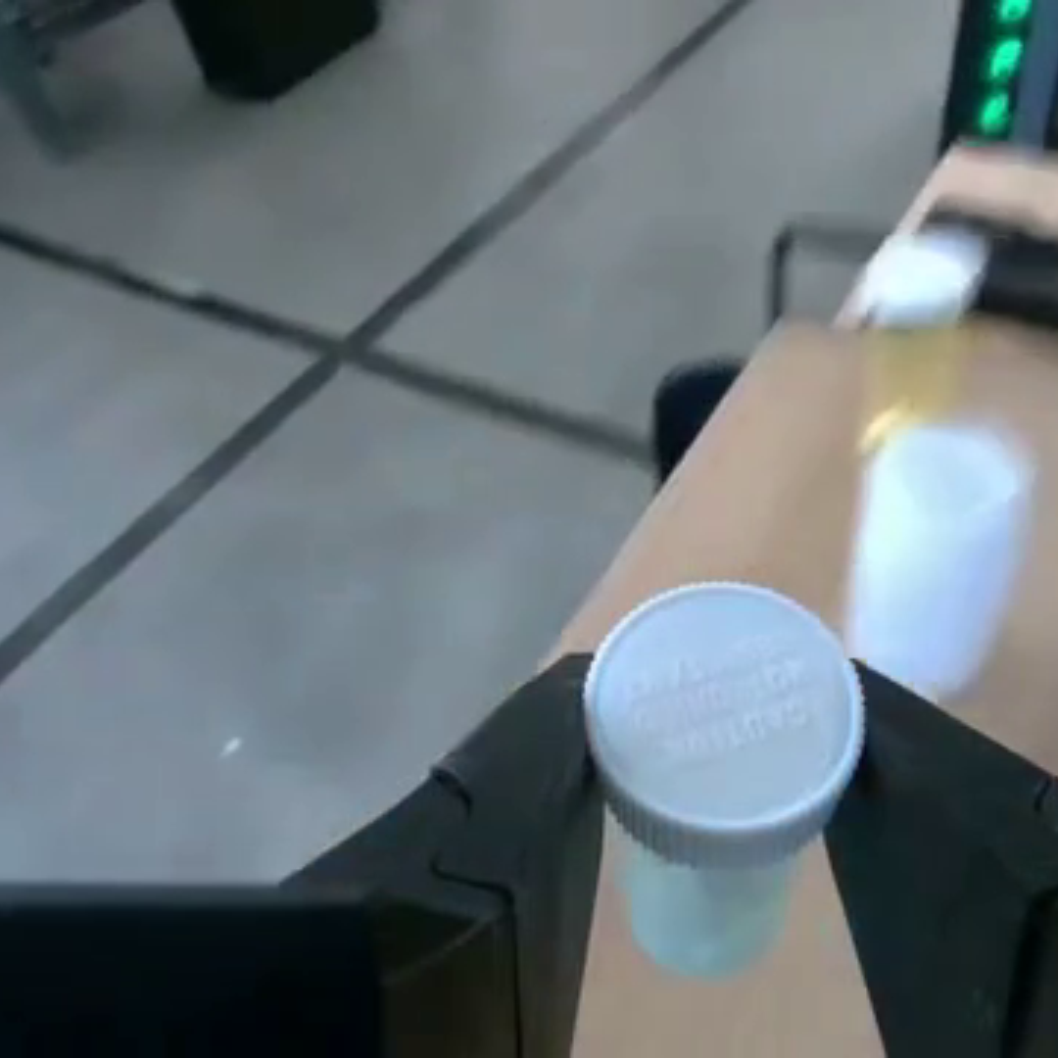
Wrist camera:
Input: Assuming x increases rightward, does the white cap @ 727,715 have a smaller x-coordinate than the image's centre pixel?
Output: No.
Input: If the only one of the white cap @ 727,715 and the yellow bottle @ 921,274 left unmoved is the one nearest the lens, is the white cap @ 727,715 left unmoved?
Output: Yes.
Input: Would a gripper nudging the white cap @ 727,715 straight to the image's closest side edge push it left or right?
Output: Right.
Input: Panning which way, left or right, would be sensible if you want the yellow bottle @ 921,274 centred in the shot?
Output: Right.
Input: To push the yellow bottle @ 921,274 off the farther of the photo's left and right edges, which side of it do I poke, left or right?
Output: Right.
